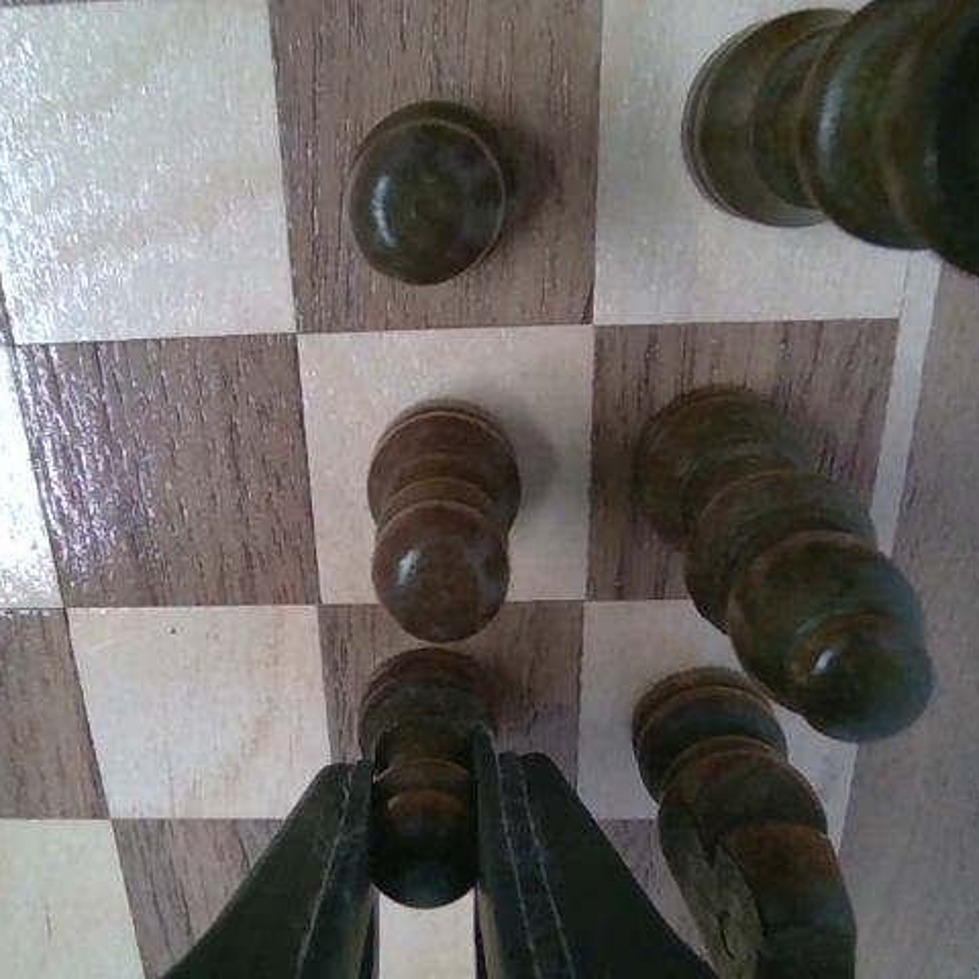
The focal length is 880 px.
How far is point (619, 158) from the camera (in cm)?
8.1
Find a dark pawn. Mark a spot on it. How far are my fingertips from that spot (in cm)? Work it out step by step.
Where the fingertips would meet: pixel (439, 808), depth ≈ 9.5 cm
Dark pawn: pixel (433, 168), depth ≈ 5.8 cm
Ahead = object depth - fingertip depth = 5.8 - 9.5 = -3.7 cm
Right of the fingertips ≈ -0.1 cm
Down from the fingertips ≈ -5.6 cm
Total distance = sqrt(ahead^2 + right^2 + down^2) = sqrt((-3.7)^2 + (-0.1)^2 + (-5.6)^2) = 6.7 cm
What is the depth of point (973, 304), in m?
0.084
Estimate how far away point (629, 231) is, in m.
0.083
